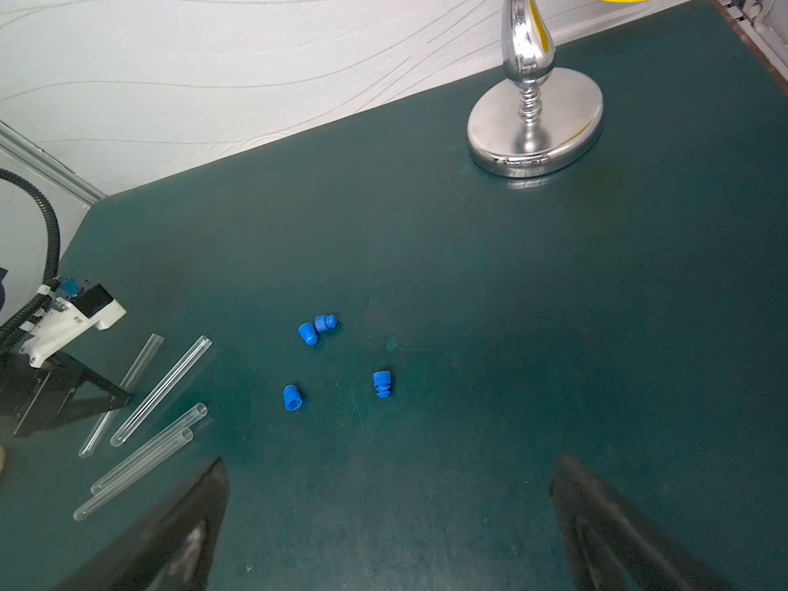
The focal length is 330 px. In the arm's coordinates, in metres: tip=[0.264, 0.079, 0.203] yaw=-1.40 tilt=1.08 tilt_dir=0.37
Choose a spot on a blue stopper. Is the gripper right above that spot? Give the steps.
Blue stopper: at (291, 397)
Going straight down, the gripper lands at: (477, 504)
Error right in the picture ≈ -0.171 m
Error up in the picture ≈ 0.086 m
Picture right, in the arm's axes = (cos(yaw), sin(yaw)) = (cos(-1.40), sin(-1.40)) = (0.170, -0.985)
Picture up, in the arm's axes = (-sin(yaw), cos(yaw)) = (0.985, 0.170)
Move = error right × picture right + error up × picture up = -0.171 × (0.170, -0.985) + 0.086 × (0.985, 0.170) = (0.056, 0.183) m
New position = tip + move = (0.264, 0.079) + (0.056, 0.183) = (0.320, 0.262) m
Distance to move = √(0.056² + 0.183²) = 0.191 m
Lined up (within 0.02 m)? 0.191 ≥ 0.02, so no
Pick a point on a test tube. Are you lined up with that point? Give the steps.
Test tube: at (203, 343)
Going straight down, the gripper lands at: (477, 504)
Error right in the picture ≈ -0.322 m
Error up in the picture ≈ 0.164 m
Picture right, in the arm's axes = (cos(yaw), sin(yaw)) = (cos(-1.40), sin(-1.40)) = (0.170, -0.985)
Picture up, in the arm's axes = (-sin(yaw), cos(yaw)) = (0.985, 0.170)
Move = error right × picture right + error up × picture up = -0.322 × (0.170, -0.985) + 0.164 × (0.985, 0.170) = (0.107, 0.345) m
New position = tip + move = (0.264, 0.079) + (0.107, 0.345) = (0.371, 0.424) m
Distance to move = √(0.107² + 0.345²) = 0.361 m
Lined up (within 0.02 m)? 0.361 ≥ 0.02, so no
